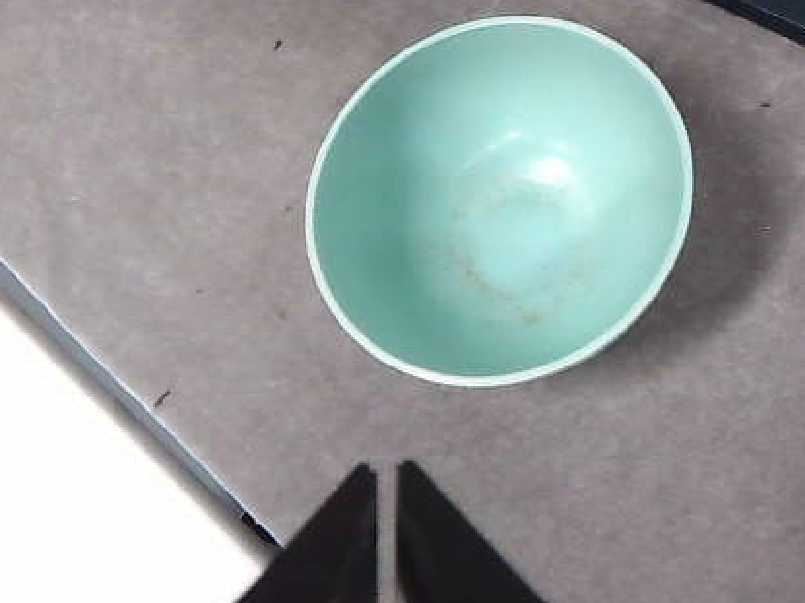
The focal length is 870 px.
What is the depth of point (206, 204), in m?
0.369
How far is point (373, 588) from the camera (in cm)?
11.0
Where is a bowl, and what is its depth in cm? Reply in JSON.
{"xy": [503, 179], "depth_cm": 31.8}
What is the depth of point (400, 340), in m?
0.287
